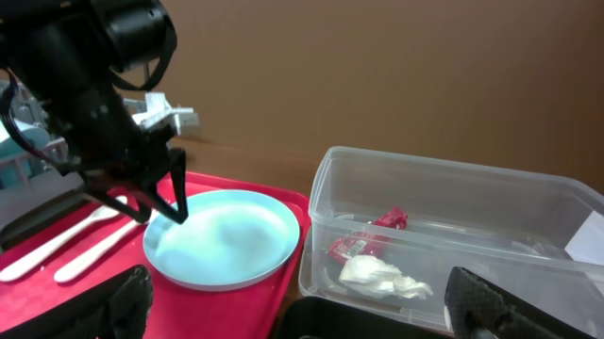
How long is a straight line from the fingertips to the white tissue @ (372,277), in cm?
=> 22.4cm
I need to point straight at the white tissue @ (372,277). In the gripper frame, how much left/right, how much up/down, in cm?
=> 7.0cm right, then 14.7cm down
